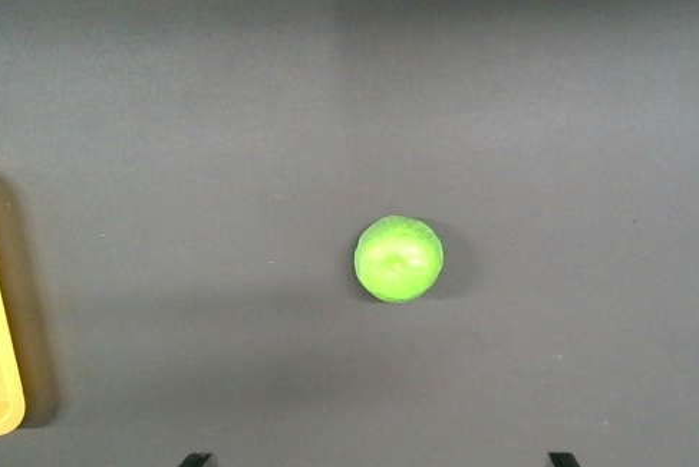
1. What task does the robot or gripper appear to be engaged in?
Possibly preparing to grasp an object.
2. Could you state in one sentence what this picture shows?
The picture shows a green, rounded, fruit-like object on a grey surface, with part of a yellow object at the left edge and two dark gripper tips at the bottom.
3. Estimate the camera's range to the apple at 399,259. Give it in m.
Approx. 0.448 metres
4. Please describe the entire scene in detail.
A bright green, rounded object resembling a fruit rests near the centre of a plain dark grey surface. Part of a yellow object with a rounded corner is visible at the left edge, casting a shadow beside it. Two small dark tips, likely those of the gripper, appear at the bottom edge.
